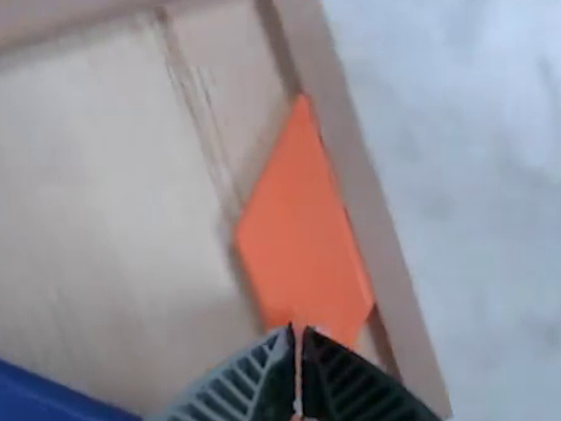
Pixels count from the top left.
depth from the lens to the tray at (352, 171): 11.5 cm.
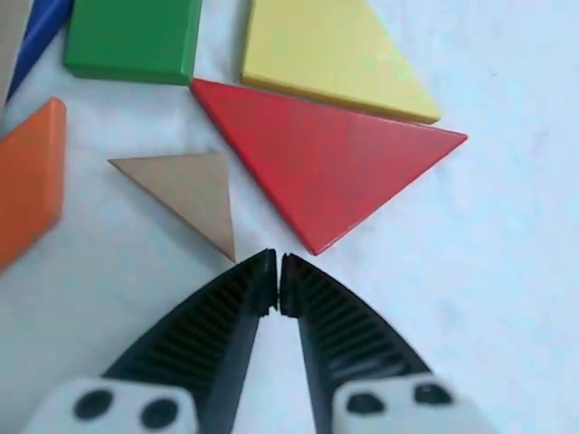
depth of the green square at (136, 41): 12.6 cm.
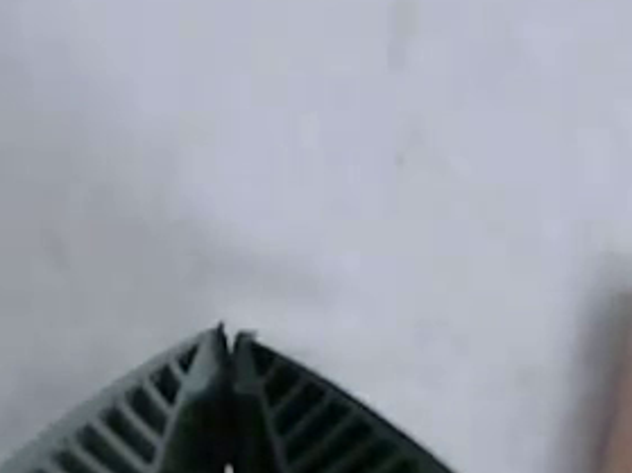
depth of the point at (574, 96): 13.7 cm.
